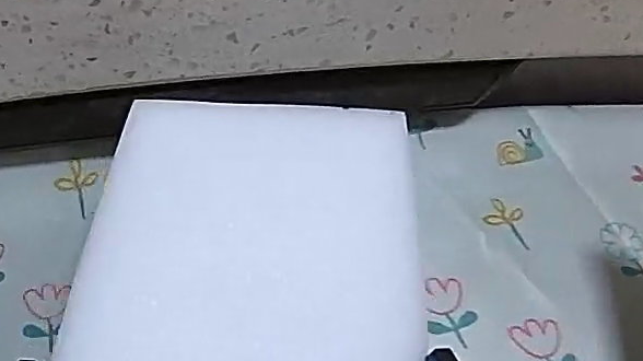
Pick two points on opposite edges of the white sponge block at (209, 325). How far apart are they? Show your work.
Real size ≈ 6.6 cm
Edges: (63, 320), (424, 334)
Size in the image = √((424 − 63)² + (334 − 320)²) = 361 px
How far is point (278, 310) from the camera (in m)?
0.120
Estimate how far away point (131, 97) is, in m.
0.206
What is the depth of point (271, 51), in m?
0.195
